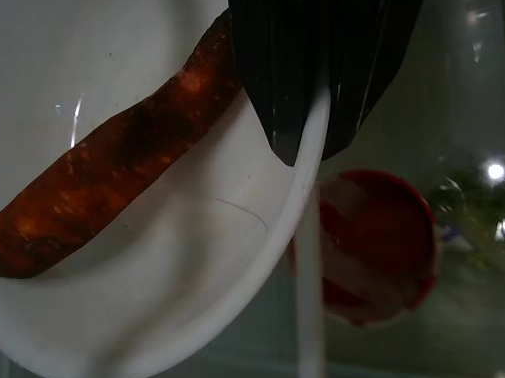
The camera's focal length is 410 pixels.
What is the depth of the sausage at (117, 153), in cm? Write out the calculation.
Physical span ≈ 2.5 cm
Edge pixels: (96, 129), (147, 187)
Span in the image = √((147 - 96)² + (187 - 129)²) = 77 px
Depth = focal length × physical span / span in the image = 410 × 2.5 / 77 = 13.3 cm
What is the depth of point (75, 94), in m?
0.167
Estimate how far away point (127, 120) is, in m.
0.124
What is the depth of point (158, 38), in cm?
15.0
